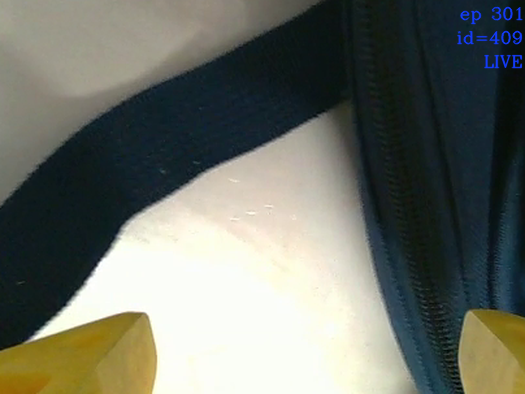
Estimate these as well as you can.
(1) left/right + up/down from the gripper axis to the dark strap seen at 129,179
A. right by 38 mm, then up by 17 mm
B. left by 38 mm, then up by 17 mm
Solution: B. left by 38 mm, then up by 17 mm
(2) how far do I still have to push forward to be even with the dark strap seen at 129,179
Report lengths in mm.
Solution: 27 mm
